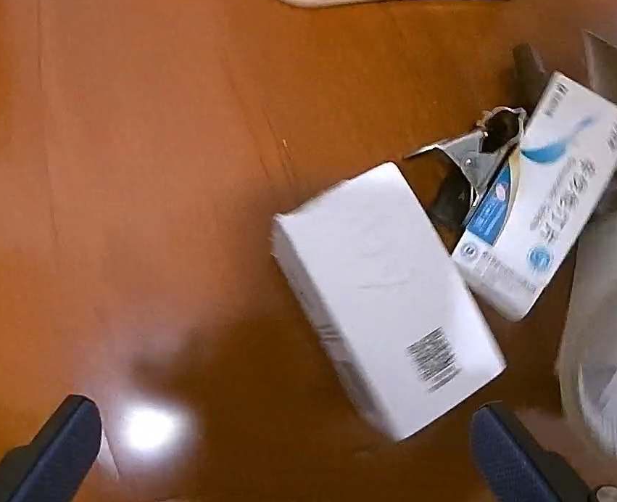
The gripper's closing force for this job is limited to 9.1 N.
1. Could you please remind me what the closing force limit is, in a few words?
9.1 N
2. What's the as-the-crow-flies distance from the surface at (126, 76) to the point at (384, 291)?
Approximately 201 mm
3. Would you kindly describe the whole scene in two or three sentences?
A mostly white box with a printed code lies on a shiny reddish-brown wooden surface, with a white and blue package beside it. Some metal and dark items sit next to the package, and a pale object is partly visible at the right edge. Two dark gripper fingertips show at the bottom corners, and a bright light is reflected at the lower left.
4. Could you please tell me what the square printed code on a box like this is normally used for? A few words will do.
Being scanned for information.
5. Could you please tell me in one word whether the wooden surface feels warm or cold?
Unknown
